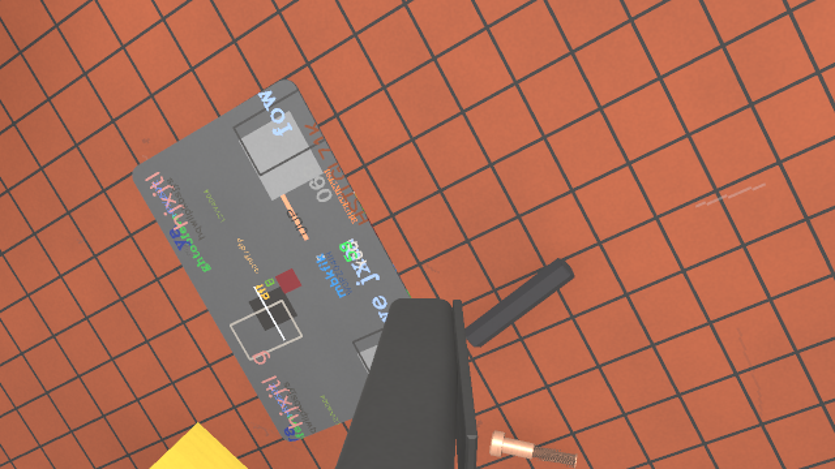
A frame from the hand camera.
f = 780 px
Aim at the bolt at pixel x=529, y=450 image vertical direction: down
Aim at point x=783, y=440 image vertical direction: down
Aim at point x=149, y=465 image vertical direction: down
